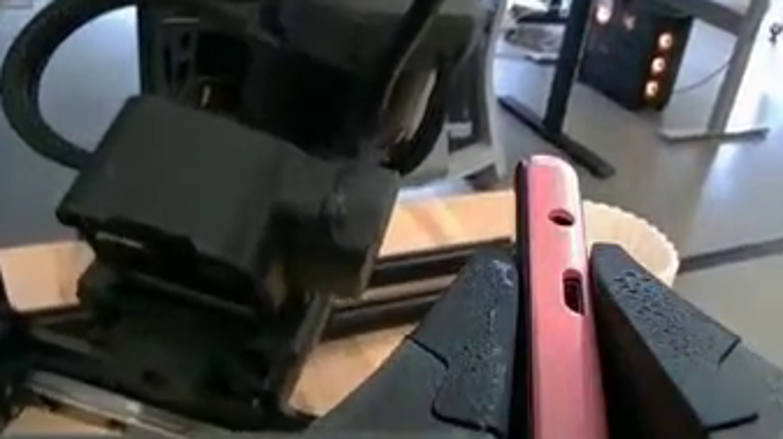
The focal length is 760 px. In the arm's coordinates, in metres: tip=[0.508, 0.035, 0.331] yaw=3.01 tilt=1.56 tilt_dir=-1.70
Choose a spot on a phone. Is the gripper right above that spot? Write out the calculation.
Phone: pixel (551, 368)
Where the gripper would land: (566, 285)
Error right in the picture ≈ -0.005 m
Error up in the picture ≈ -0.028 m
Picture right, in the arm's axes = (cos(yaw), sin(yaw)) = (cos(3.01), sin(3.01)) = (-0.991, 0.131)
Picture up, in the arm's axes = (-sin(yaw), cos(yaw)) = (-0.131, -0.991)
Move = error right × picture right + error up × picture up = -0.005 × (-0.991, 0.131) + (-0.028) × (-0.131, -0.991) = (0.009, 0.027) m
New position = tip + move = (0.508, 0.035) + (0.009, 0.027) = (0.517, 0.062) m
Distance to move = √(0.009² + 0.027²) = 0.028 m
Lined up (within 0.02 m)? 0.028 ≥ 0.02, so no
